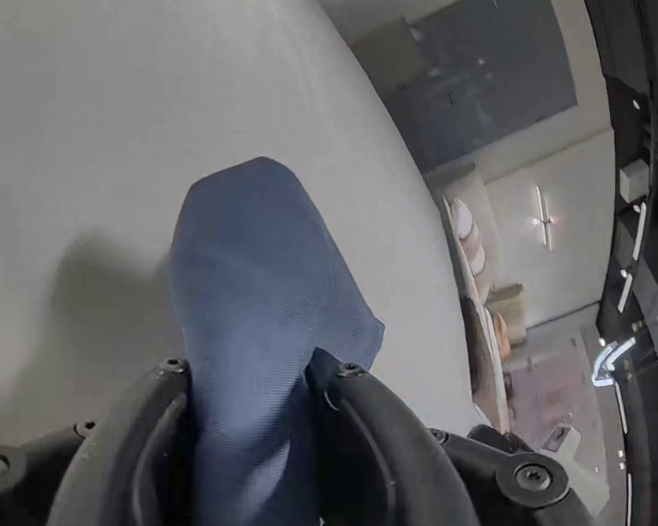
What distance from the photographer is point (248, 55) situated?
0.333 metres

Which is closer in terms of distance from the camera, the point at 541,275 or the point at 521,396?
the point at 541,275

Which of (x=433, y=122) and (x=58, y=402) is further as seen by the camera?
(x=433, y=122)

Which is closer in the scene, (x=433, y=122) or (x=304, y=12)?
(x=304, y=12)

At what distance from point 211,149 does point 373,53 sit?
190.2cm

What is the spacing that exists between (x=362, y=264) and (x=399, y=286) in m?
0.162

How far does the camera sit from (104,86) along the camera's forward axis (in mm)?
147

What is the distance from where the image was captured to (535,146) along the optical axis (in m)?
2.898

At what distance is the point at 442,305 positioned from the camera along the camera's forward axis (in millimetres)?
954

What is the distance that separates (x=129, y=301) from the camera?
143 millimetres

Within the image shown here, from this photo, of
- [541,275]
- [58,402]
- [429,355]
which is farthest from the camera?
[541,275]

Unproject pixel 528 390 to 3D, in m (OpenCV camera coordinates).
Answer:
(4.727, 3.050, 6.318)

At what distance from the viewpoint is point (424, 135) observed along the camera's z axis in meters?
3.008

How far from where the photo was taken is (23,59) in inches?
3.72

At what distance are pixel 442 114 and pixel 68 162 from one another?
3.283 meters

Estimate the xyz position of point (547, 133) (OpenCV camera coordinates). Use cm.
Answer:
(241.7, -125.0, 276.3)

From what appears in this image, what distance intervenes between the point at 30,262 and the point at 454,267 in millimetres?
2735

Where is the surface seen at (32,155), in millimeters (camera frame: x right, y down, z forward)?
(-145, -49, 103)

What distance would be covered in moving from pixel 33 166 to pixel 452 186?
3.426 m

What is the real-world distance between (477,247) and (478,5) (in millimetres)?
2396

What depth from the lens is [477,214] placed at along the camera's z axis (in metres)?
3.353

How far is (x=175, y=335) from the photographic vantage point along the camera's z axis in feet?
0.535

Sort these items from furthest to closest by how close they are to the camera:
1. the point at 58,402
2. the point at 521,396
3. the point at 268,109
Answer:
the point at 521,396 > the point at 268,109 > the point at 58,402
